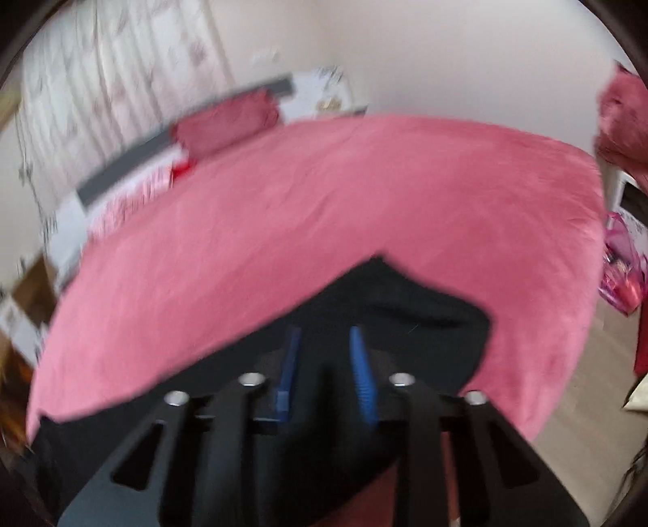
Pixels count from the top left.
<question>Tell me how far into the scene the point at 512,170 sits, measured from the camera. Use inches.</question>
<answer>13.9 in.</answer>
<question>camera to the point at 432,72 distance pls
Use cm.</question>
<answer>103.6 cm.</answer>
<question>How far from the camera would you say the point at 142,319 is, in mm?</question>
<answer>331 mm.</answer>
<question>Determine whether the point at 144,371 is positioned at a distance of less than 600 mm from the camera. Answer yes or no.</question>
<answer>Yes.</answer>
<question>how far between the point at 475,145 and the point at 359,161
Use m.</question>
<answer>0.308 m.</answer>
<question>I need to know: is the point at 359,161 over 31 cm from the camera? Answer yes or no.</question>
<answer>Yes.</answer>
